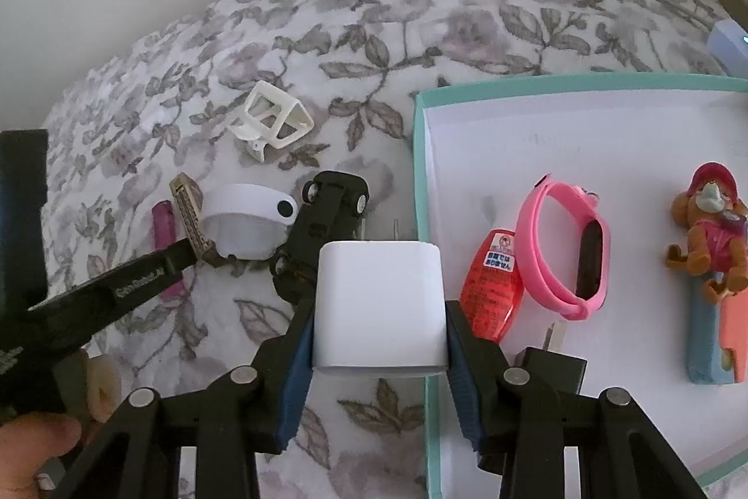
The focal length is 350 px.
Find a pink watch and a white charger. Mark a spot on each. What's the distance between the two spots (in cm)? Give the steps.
Pink watch: at (539, 281), depth ≈ 13.1 cm
White charger: at (380, 302), depth ≈ 10.3 cm
Difference across the image ≈ 6.5 cm
Depth difference = 13.1 - 10.3 = 2.8 cm
Total distance = sqrt(difference across the image^2 + depth difference^2) = sqrt(6.5^2 + 2.8^2) = 7.1 cm
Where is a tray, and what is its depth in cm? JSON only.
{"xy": [631, 139], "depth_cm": 17.2}
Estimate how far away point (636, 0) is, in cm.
22.3
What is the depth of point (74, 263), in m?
0.269
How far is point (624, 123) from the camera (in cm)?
17.7
